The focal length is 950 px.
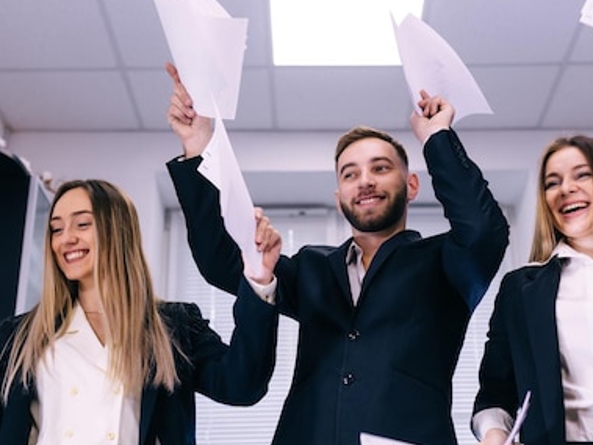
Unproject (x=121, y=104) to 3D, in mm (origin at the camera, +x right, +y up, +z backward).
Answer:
(-724, 489, -3954)

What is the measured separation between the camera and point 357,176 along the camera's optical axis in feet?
6.22

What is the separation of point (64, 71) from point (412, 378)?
8.33 feet

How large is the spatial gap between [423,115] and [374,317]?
38 cm

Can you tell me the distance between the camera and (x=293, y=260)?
1.92 metres

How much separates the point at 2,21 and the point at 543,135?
2264mm

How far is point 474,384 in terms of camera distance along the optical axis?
13.1ft

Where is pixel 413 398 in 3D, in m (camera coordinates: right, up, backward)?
(0.20, -0.30, -1.60)

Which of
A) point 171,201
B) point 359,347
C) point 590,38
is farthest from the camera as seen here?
point 171,201

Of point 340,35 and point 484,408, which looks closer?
point 484,408

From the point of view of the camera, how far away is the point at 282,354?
3990mm

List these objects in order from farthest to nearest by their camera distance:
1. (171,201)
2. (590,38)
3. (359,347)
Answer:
(171,201) → (590,38) → (359,347)

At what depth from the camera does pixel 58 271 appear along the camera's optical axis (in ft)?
6.45

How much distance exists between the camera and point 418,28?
1.73 m

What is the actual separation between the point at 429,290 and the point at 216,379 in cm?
44

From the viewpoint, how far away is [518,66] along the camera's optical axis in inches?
146

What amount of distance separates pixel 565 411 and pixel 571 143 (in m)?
0.60

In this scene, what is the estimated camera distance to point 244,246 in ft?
5.35

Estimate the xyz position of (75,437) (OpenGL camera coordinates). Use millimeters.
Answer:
(-393, -383, -1699)

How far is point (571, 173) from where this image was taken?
187 centimetres

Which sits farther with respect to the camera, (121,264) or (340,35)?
(340,35)

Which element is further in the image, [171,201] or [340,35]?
[171,201]

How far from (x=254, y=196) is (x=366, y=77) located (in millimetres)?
866
